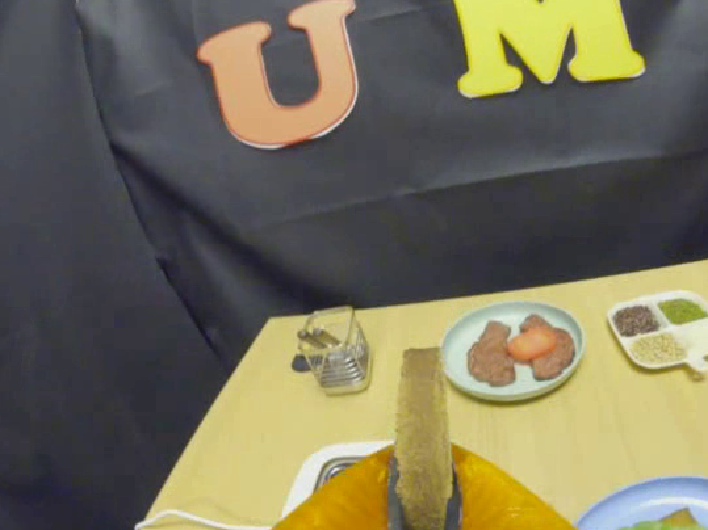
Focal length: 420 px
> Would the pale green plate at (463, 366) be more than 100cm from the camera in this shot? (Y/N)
N.
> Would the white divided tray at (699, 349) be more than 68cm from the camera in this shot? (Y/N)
N.
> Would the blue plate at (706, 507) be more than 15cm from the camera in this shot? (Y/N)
Y.
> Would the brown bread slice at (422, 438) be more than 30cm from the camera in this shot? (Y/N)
N.
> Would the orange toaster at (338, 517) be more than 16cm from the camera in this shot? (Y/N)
N.
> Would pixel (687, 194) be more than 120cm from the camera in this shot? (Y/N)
N.
